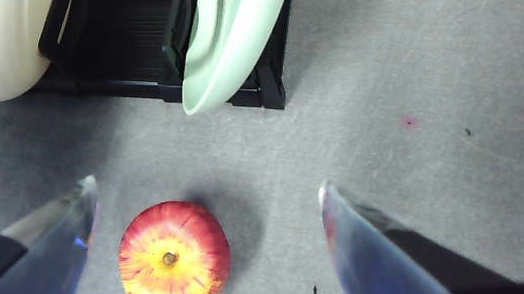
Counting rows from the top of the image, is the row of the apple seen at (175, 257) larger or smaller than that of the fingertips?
larger
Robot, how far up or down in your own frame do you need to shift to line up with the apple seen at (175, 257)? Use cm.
11.6 centimetres down
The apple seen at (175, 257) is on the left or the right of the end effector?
left
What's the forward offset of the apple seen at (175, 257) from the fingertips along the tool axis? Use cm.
roughly 11.2 centimetres
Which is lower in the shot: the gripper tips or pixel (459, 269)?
pixel (459, 269)
